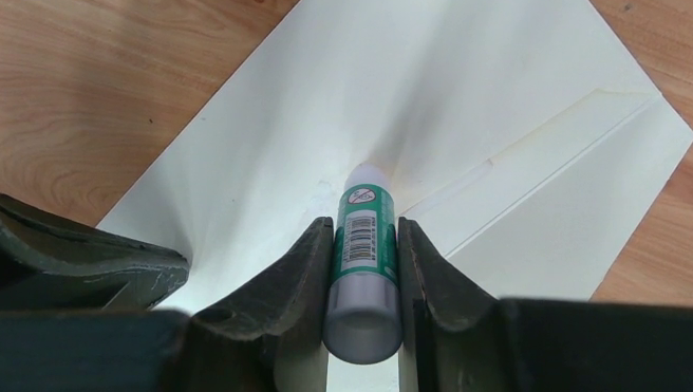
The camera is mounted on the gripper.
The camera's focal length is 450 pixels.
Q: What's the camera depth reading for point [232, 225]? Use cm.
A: 19.3
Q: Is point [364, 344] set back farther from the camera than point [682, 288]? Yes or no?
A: no
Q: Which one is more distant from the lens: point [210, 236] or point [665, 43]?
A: point [210, 236]
